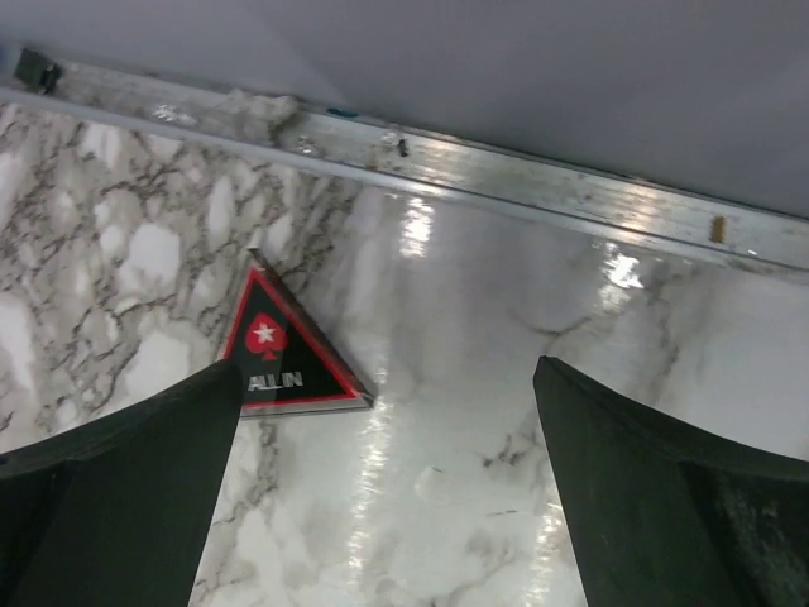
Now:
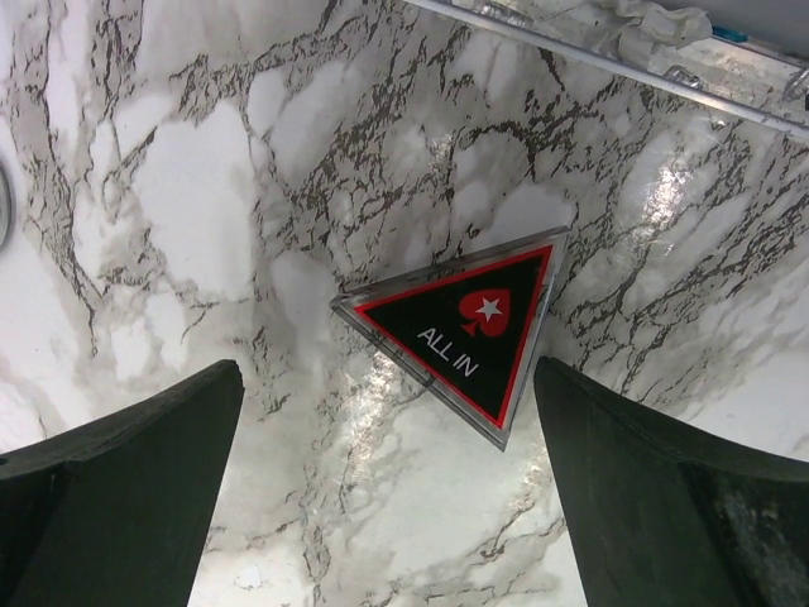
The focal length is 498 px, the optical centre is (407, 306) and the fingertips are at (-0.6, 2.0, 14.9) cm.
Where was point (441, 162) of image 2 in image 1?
[86, 214]
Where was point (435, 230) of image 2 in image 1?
[93, 265]
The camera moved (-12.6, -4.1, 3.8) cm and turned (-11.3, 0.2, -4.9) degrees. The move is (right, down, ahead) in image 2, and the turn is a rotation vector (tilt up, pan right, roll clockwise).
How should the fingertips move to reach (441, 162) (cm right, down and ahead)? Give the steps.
In image 1: (86, 214)
Lens distortion: small
With the camera's turn undone = (86, 214) rotated by (11.3, -0.2, 4.9) degrees = (77, 77)
Parallax in x = 77 − 441 = -364 px
Pixels from centre = 77 − 407 = -330 px
Depth = (focal length × move right − pixels from centre × move ahead) ÷ parallax = (498 × (-12.6) − (-330) × 3.8) ÷ (-364) = (-6274.8 − (-1254)) ÷ (-364) = -5020.8 ÷ (-364) = 13.8 cm
Right of the camera = (x − centre x) × depth ÷ focal length = (441 − 407) × 13.8 ÷ 498 = 0.9 cm
Down from the camera = (y − centre y) × depth ÷ focal length = (162 − 306) × 13.8 ÷ 498 = -4.0 cm
Offset = (right, down, depth) − fingertips = (0.9, -4.0, 13.8) − (-0.6, 2.0, 14.9) = (1.5, -6.0, -1.1) cm
Would closing now pinch that exact spot? no
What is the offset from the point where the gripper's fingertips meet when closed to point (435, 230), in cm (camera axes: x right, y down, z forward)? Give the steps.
In image 1: (93, 265)
Lens distortion: small
With the camera's turn undone = (93, 265) rotated by (11.3, -0.2, 4.9) degrees = (86, 135)
Parallax in x = 86 − 435 = -349 px
Pixels from centre = 86 − 407 = -321 px
Depth = (focal length × move right − pixels from centre × move ahead) ÷ parallax = (498 × (-12.6) − (-321) × 3.8) ÷ (-349) = (-6274.8 − (-1219.8)) ÷ (-349) = -5055 ÷ (-349) = 14.5 cm
Right of the camera = (x − centre x) × depth ÷ focal length = (435 − 407) × 14.5 ÷ 498 = 0.8 cm
Down from the camera = (y − centre y) × depth ÷ focal length = (230 − 306) × 14.5 ÷ 498 = -2.2 cm
Offset = (right, down, depth) − fingertips = (0.8, -2.2, 14.5) − (-0.6, 2.0, 14.9) = (1.4, -4.2, -0.4) cm
Would closing now pinch that exact spot? no
